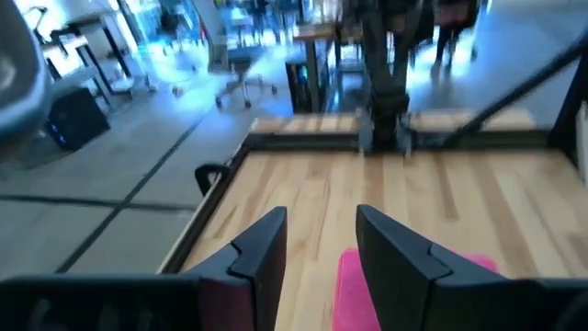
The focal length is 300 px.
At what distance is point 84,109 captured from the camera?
10.084 feet

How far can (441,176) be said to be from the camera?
63.4cm

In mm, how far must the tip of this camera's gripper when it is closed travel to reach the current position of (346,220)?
484

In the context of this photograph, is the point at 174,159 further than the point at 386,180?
Yes

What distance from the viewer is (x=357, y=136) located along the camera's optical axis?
77.7 centimetres

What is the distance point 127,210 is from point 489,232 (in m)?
2.251

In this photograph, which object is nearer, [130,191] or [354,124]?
[354,124]

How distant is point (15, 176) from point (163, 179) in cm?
162.3

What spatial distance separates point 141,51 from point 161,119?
2189 millimetres

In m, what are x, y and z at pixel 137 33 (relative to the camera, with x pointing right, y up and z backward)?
(-2.448, 2.081, -4.549)

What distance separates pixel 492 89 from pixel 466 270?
10.482 feet

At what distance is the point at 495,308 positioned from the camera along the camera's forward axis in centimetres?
4.2

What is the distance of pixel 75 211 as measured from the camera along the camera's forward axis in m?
2.214

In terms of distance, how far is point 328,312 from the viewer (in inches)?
17.36

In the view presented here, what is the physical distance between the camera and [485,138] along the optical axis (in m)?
0.689

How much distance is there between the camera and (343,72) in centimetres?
321.7

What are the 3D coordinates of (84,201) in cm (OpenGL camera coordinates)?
(-165.0, -25.9, -229.4)

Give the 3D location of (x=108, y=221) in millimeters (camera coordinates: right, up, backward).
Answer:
(-1309, -368, -2064)

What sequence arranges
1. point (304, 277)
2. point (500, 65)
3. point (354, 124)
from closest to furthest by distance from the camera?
point (304, 277)
point (354, 124)
point (500, 65)

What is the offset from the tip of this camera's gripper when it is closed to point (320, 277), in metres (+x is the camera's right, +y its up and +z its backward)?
(0.030, -0.160, -0.380)

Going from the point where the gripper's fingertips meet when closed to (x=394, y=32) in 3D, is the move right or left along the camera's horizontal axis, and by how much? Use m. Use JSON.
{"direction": "right", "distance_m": 0.132}

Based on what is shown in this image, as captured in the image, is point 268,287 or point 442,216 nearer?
point 268,287

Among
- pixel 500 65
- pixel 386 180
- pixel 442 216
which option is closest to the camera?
pixel 442 216

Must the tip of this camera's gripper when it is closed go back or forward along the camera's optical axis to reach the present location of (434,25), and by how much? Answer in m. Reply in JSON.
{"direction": "forward", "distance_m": 0.296}

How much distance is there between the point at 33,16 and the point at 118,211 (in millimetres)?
2598

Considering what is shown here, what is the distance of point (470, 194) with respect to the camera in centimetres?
58.0

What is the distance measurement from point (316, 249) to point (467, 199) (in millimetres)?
310
